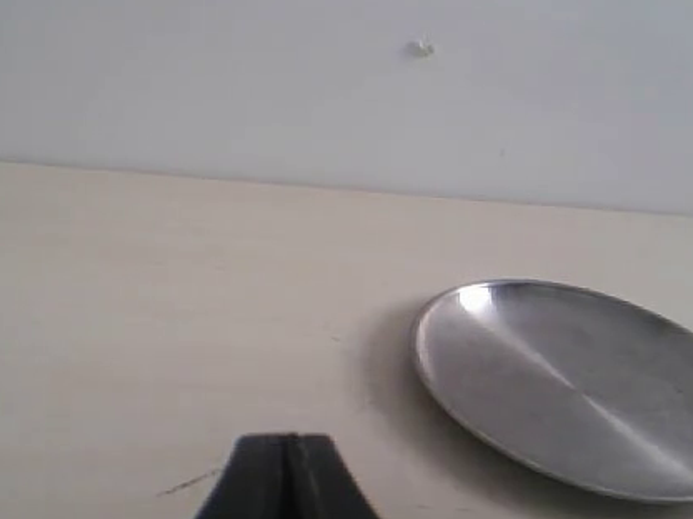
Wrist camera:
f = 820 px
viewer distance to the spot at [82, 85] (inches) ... 25
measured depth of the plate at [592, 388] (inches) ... 19
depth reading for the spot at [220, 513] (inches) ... 4
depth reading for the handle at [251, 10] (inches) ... not in this picture
